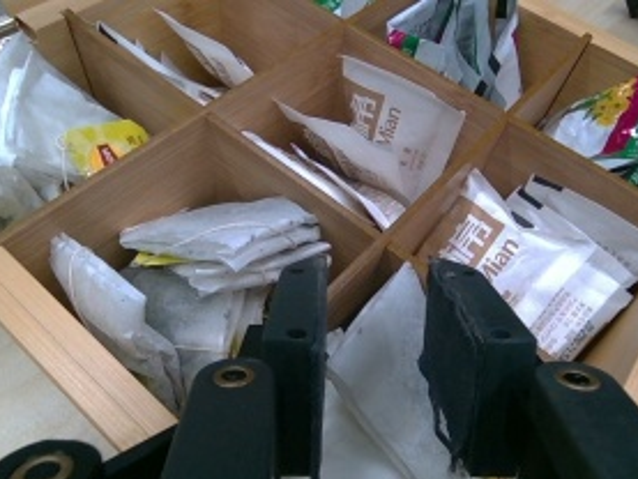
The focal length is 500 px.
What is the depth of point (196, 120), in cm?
15.1
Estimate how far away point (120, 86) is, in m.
0.174
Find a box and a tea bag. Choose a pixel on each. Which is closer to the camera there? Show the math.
Box: at (199, 166), depth ≈ 16.3 cm
Tea bag: at (107, 300), depth ≈ 11.8 cm
Compare the depths: 11.8 < 16.3
Closer to the camera: tea bag
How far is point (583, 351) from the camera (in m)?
0.172
